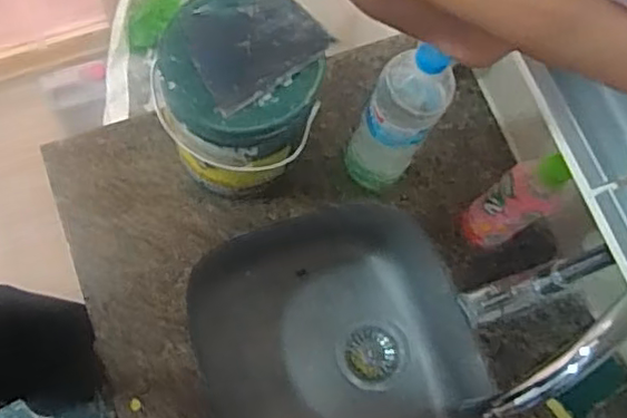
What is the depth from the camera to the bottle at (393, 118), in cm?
78.0
